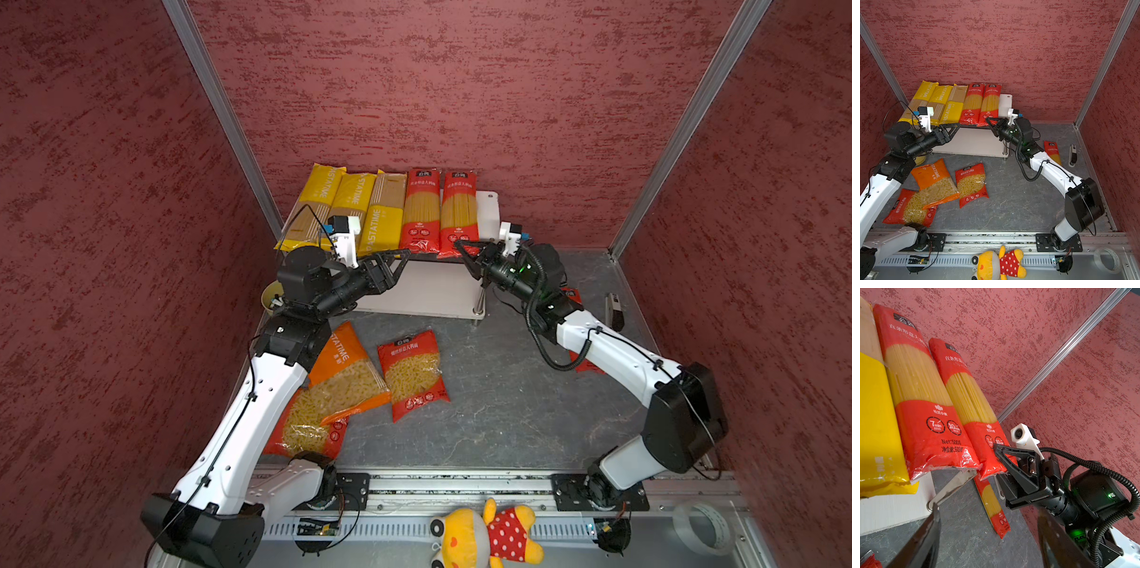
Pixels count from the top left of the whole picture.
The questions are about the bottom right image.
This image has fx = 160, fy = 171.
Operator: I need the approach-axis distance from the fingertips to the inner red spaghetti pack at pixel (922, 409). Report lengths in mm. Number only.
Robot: 90
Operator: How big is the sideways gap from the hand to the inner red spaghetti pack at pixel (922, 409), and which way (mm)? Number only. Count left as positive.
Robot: 66
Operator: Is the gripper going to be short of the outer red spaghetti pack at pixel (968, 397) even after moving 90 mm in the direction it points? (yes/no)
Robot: yes
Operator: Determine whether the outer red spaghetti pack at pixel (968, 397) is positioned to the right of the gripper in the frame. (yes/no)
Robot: no
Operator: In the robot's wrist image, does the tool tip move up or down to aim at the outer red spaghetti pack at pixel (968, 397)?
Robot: up
